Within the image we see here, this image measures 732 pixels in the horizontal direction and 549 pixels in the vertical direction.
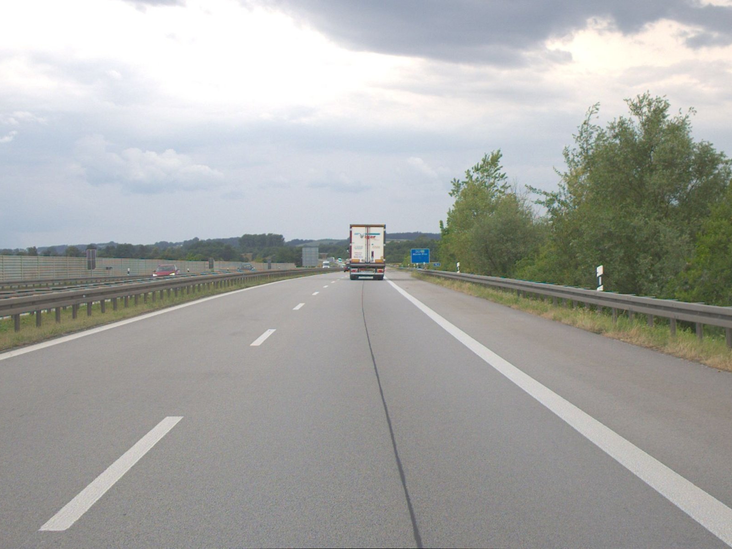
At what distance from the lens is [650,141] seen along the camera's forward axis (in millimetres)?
46779

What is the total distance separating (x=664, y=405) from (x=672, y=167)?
101 feet

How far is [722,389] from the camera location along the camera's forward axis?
1786 centimetres

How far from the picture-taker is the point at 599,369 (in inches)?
824

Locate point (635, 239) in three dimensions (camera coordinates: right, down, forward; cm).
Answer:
(784, -101, 4555)

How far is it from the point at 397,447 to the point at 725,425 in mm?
3461

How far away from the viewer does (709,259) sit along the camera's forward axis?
37.9 m

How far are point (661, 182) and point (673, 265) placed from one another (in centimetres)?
293

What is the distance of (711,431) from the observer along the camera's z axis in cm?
1369

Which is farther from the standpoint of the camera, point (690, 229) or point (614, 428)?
point (690, 229)

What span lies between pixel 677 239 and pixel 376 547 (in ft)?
120

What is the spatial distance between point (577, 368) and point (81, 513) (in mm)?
12672

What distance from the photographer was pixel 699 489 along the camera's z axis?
1025 centimetres

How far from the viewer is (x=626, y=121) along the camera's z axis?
4682 cm

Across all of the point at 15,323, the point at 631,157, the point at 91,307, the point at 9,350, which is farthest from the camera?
the point at 631,157

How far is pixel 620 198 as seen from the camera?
46105 mm

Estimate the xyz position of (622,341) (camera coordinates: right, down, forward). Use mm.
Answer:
(4429, 1157, 27089)

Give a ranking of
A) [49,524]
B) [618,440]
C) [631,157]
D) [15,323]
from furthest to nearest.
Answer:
[631,157], [15,323], [618,440], [49,524]

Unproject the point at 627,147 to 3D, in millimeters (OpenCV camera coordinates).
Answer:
(7730, -3749, 46475)

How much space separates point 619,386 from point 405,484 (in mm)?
8059

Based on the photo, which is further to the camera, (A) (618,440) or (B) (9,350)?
(B) (9,350)

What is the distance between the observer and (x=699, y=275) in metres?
37.8

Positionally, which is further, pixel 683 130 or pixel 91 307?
pixel 683 130
